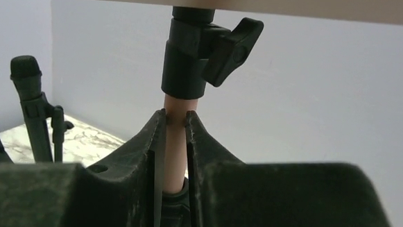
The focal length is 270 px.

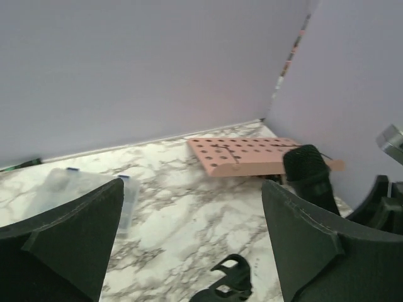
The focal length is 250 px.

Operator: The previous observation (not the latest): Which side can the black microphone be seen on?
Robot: left
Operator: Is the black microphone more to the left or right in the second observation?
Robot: right
